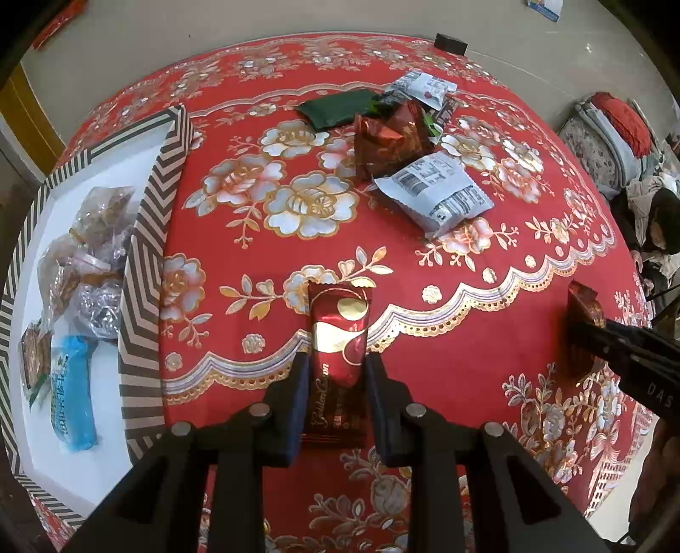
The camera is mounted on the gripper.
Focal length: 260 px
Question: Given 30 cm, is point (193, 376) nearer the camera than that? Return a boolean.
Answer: true

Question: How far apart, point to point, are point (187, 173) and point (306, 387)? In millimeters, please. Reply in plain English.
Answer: A string stretched from point (187, 173) to point (306, 387) would measure 184 mm.

